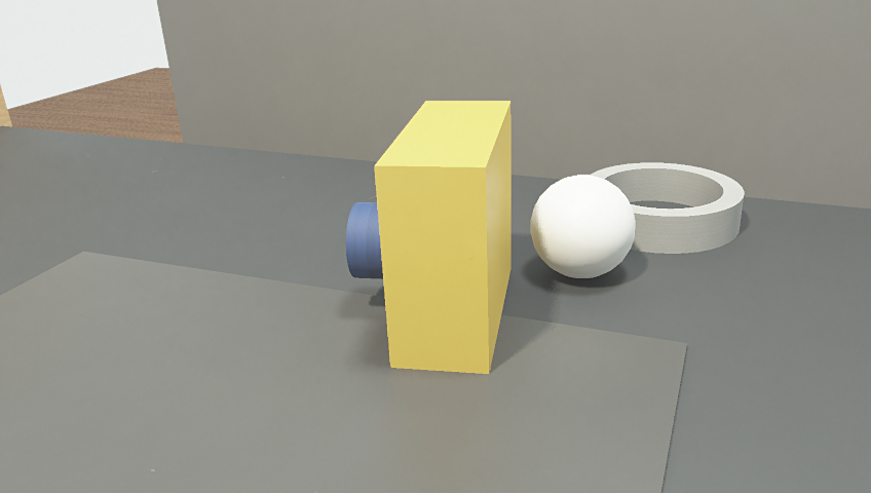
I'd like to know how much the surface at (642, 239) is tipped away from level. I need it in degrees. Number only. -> 90
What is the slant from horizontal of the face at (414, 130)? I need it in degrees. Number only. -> 0
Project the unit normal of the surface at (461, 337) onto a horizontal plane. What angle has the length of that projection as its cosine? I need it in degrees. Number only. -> 0
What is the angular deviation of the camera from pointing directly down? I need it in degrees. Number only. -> 66
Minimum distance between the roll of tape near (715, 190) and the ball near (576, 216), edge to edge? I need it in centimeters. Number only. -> 1.7
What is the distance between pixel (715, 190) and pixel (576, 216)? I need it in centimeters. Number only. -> 14.9
